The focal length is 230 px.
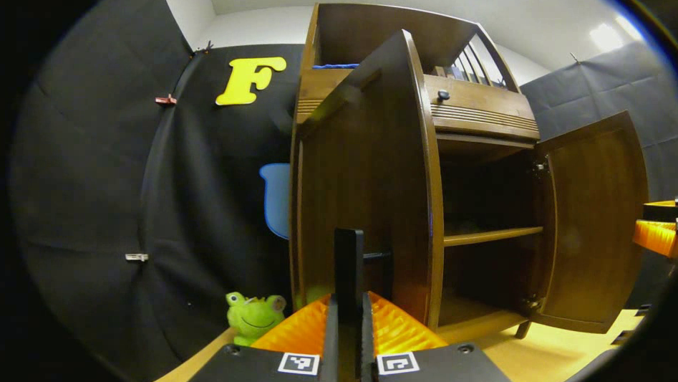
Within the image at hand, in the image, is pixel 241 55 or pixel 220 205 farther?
pixel 241 55

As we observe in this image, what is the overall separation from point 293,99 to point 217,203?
0.577m

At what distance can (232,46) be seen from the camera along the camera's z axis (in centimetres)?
90.8

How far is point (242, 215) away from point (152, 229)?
0.391 m

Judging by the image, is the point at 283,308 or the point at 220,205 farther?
the point at 220,205

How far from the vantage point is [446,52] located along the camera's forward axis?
0.714 meters

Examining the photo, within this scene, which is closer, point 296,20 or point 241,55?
point 241,55

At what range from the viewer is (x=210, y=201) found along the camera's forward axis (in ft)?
2.565

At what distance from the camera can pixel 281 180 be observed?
0.843 m

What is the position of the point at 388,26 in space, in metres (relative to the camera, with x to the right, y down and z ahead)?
(0.175, -0.684, 0.619)

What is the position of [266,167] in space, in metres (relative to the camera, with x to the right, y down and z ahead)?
(-0.276, -0.101, 0.839)

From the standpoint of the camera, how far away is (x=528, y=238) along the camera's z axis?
435mm

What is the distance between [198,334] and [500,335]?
3.574 feet

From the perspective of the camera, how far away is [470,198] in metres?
0.758

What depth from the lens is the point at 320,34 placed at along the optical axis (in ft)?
2.211

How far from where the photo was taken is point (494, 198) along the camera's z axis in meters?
0.612

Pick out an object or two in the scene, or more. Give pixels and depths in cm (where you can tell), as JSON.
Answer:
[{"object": "shoe cabinet", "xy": [489, 206], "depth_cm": 63.8}, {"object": "thin black door handle", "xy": [348, 270]}, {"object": "green frog toy", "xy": [254, 317], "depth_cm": 42.0}]

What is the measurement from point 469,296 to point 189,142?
50.39 inches
